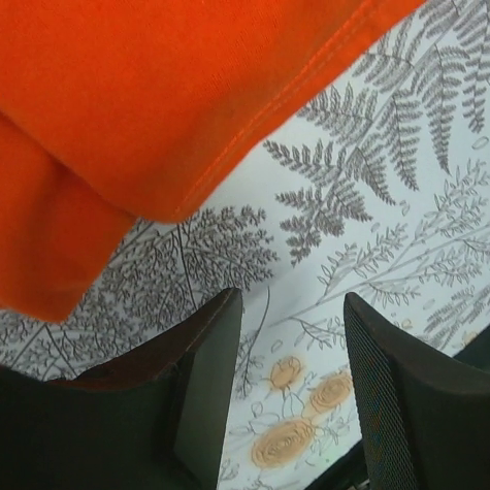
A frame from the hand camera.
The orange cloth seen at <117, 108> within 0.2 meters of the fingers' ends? Yes.
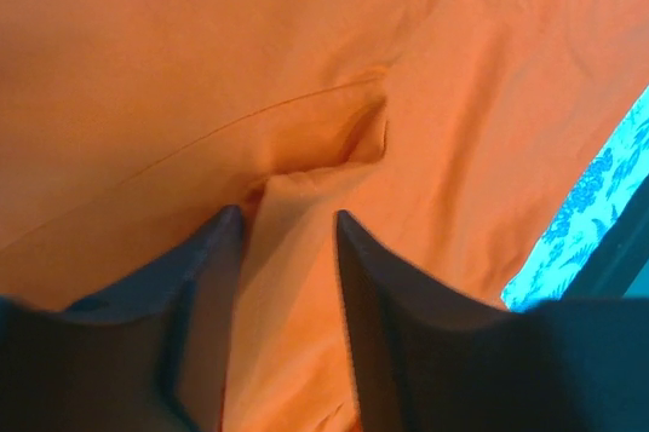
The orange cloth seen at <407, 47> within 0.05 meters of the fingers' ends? No.
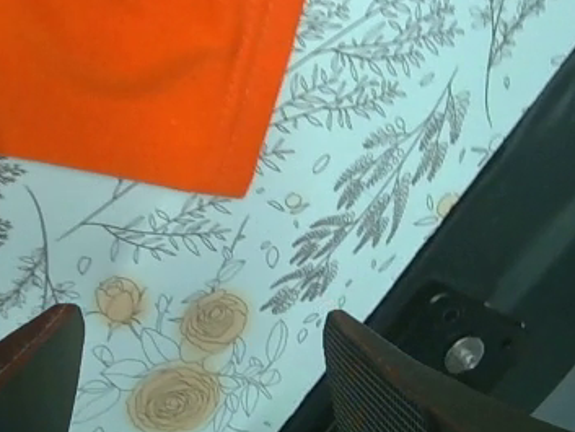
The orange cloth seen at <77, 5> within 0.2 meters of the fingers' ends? Yes.
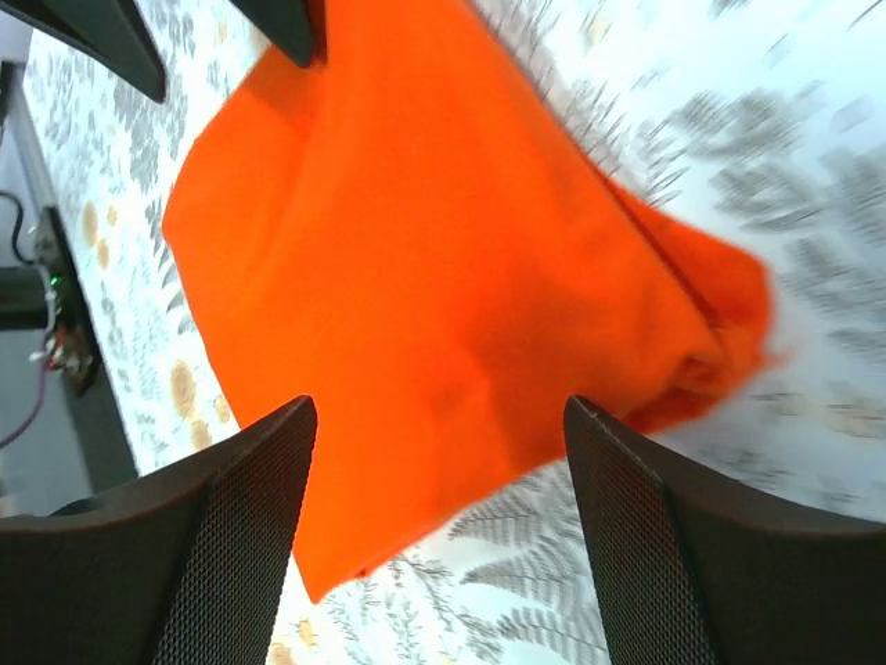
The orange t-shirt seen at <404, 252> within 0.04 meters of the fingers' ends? No.
